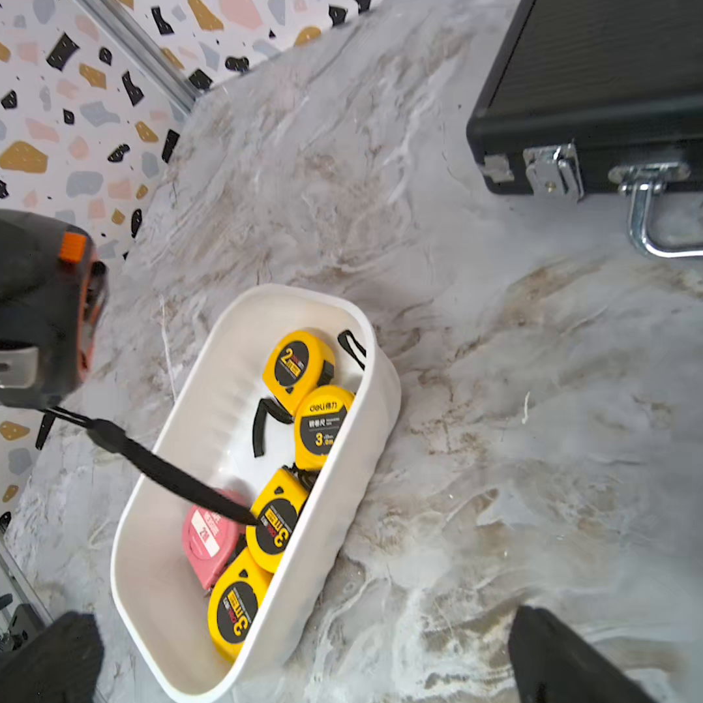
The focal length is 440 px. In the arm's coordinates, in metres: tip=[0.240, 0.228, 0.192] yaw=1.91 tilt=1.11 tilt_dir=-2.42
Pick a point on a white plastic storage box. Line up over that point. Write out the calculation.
White plastic storage box: pixel (381, 399)
Going straight down, the gripper lands at: (524, 645)
Offset right in the image ~ -0.043 m
Offset up in the image ~ 0.121 m
Image right, in the arm's axes = (cos(yaw), sin(yaw)) = (cos(1.91), sin(1.91)) = (-0.333, 0.943)
Image up, in the arm's axes = (-sin(yaw), cos(yaw)) = (-0.943, -0.333)
Move = offset right * image right + offset up * image up = -0.043 * (-0.333, 0.943) + 0.121 * (-0.943, -0.333) = (-0.100, -0.081) m
Goal = tip + move = (0.240, 0.228) + (-0.100, -0.081) = (0.140, 0.147) m
Length of the move = sqrt((-0.100)**2 + (-0.081)**2) = 0.129 m
Lined up before moving (within 0.02 m)? 0.129 >= 0.02, so no
